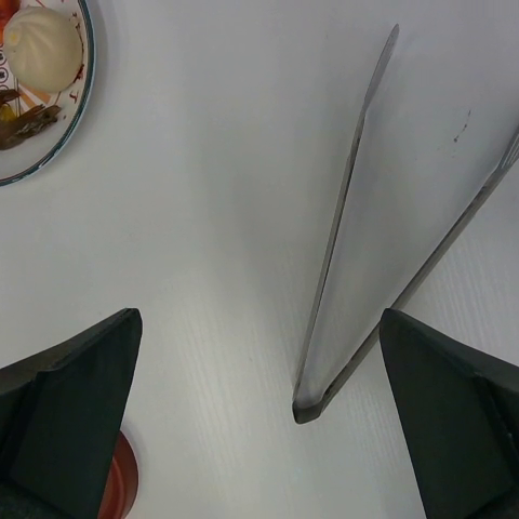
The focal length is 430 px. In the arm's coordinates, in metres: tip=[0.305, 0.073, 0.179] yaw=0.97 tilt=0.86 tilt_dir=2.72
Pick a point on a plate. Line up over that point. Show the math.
Plate: pixel (13, 164)
Where the gripper would land: (308, 284)
Gap right in the image ≈ -0.234 m
Gap up in the image ≈ 0.097 m
Image right, in the arm's axes = (cos(yaw), sin(yaw)) = (cos(0.97), sin(0.97)) = (0.565, 0.825)
Image up, in the arm's axes = (-sin(yaw), cos(yaw)) = (-0.825, 0.565)
Move = gap right · image right + gap up · image up = -0.234 · (0.565, 0.825) + 0.097 · (-0.825, 0.565) = (-0.212, -0.138) m
New position = tip + move = (0.305, 0.073) + (-0.212, -0.138) = (0.093, -0.065) m
Length of the move = √((-0.212)² + (-0.138)²) = 0.253 m
Lined up before moving (within 0.02 m)? 0.253 ≥ 0.02, so no
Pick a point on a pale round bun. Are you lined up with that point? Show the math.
Pale round bun: pixel (41, 43)
Where the gripper would land: (308, 284)
Gap right in the image ≈ -0.181 m
Gap up in the image ≈ 0.173 m
Image right, in the arm's axes = (cos(yaw), sin(yaw)) = (cos(0.97), sin(0.97)) = (0.565, 0.825)
Image up, in the arm's axes = (-sin(yaw), cos(yaw)) = (-0.825, 0.565)
Move = gap right · image right + gap up · image up = -0.181 · (0.565, 0.825) + 0.173 · (-0.825, 0.565) = (-0.245, -0.052) m
New position = tip + move = (0.305, 0.073) + (-0.245, -0.052) = (0.060, 0.021) m
Length of the move = √((-0.245)² + (-0.052)²) = 0.250 m
Lined up (within 0.02 m)? 0.250 ≥ 0.02, so no
